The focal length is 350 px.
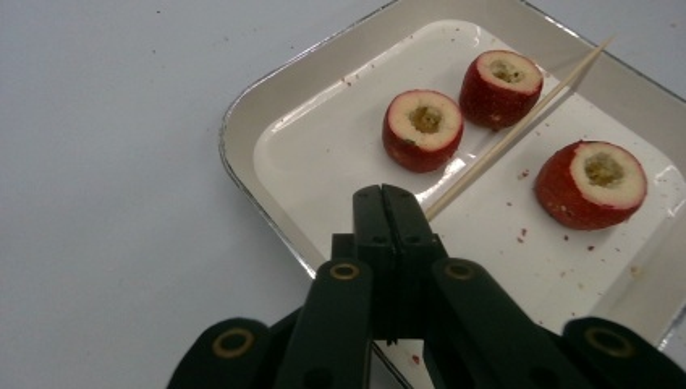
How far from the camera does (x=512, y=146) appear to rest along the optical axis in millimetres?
143

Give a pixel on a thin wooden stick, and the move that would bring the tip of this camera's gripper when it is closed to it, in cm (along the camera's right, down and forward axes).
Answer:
[518, 128], offset (6.4, -3.5, 3.3)

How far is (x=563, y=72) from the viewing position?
0.157m

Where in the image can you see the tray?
(243, 138)

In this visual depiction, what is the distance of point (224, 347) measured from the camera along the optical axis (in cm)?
5.5

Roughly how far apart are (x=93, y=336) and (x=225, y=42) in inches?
5.27

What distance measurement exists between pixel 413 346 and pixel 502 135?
0.092m

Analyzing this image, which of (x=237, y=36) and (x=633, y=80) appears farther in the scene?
(x=237, y=36)

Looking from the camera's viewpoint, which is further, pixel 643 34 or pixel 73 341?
pixel 643 34

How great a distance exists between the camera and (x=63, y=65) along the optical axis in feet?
0.528

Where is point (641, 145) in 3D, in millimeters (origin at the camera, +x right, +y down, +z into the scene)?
(124, -21, 145)

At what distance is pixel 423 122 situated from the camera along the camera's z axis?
0.130m

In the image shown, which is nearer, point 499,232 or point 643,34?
point 499,232

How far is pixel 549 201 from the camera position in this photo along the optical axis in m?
0.123

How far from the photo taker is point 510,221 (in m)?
0.129

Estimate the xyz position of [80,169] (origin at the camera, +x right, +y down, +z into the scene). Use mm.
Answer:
(-104, -10, 138)

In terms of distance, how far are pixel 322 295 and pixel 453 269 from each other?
0.087ft

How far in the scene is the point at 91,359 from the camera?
10.9 centimetres

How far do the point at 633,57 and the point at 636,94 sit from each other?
0.046m
